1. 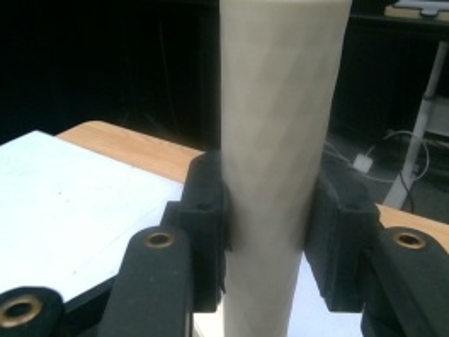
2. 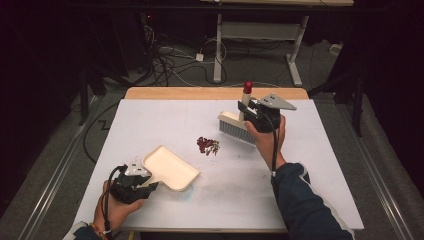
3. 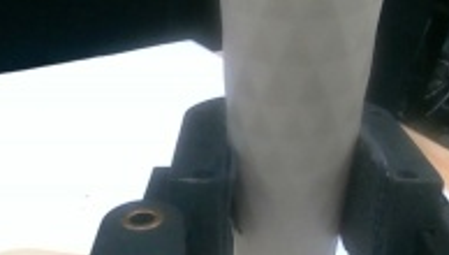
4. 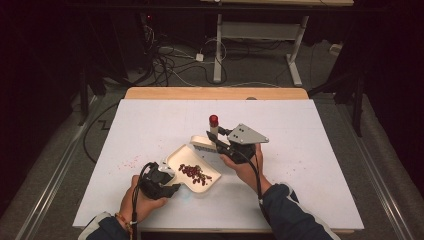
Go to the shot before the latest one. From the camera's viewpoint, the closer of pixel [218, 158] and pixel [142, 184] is pixel [218, 158].
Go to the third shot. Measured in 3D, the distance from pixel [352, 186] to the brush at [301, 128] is 1.8cm.
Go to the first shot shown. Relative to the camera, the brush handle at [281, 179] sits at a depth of 8.0cm.
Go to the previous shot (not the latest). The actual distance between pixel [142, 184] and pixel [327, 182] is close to 26.7cm.
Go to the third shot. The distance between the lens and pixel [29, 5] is 109.9cm.
